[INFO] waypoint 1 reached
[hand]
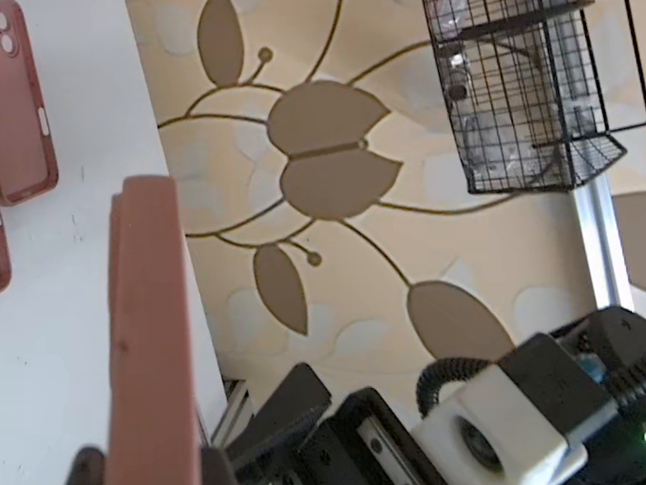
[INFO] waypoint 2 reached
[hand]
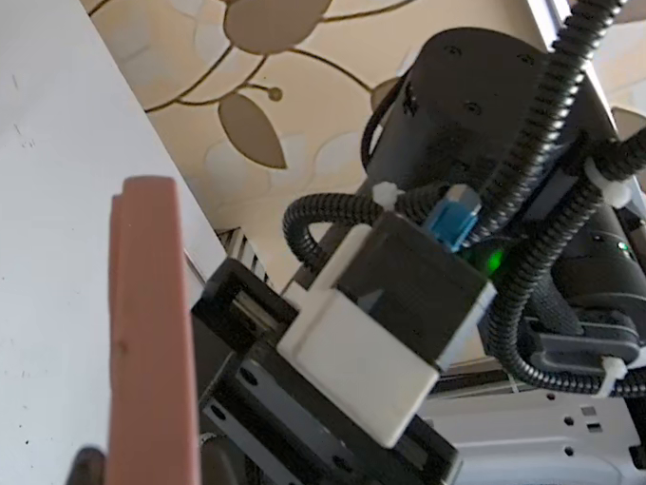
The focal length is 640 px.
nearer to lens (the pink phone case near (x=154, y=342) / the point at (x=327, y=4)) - The pink phone case near (x=154, y=342)
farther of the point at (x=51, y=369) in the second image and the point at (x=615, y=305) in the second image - The point at (x=51, y=369) in the second image
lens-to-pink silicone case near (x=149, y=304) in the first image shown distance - 8.7 cm
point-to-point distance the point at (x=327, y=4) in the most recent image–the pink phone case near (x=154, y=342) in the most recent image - 64.8 cm
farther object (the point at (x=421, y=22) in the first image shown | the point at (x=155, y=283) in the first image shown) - The point at (x=421, y=22) in the first image shown
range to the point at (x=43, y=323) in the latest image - 46.7 cm
